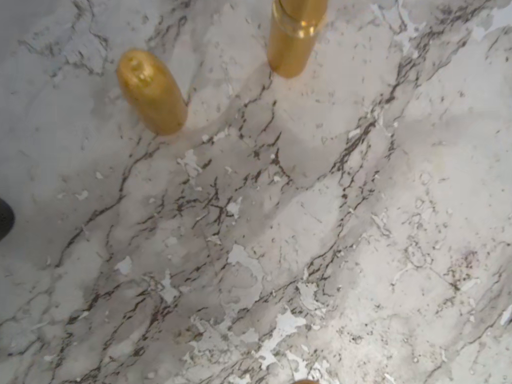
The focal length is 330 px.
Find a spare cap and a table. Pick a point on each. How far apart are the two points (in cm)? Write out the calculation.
Spare cap: at (153, 92), depth ≈ 11.0 cm
Table: at (488, 240), depth ≈ 16.8 cm
Offset in the image plane ≈ 15.1 cm
Depth offset = 16.8 - 11.0 = 5.8 cm
Straight-line distance = √(offset in the image plane² + depth offset²) = √(15.1² + 5.8²) = 16.2 cm
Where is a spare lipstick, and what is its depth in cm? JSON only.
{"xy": [302, 9], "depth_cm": 10.5}
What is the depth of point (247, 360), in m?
0.147
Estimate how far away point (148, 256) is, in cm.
13.9
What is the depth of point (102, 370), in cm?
13.6
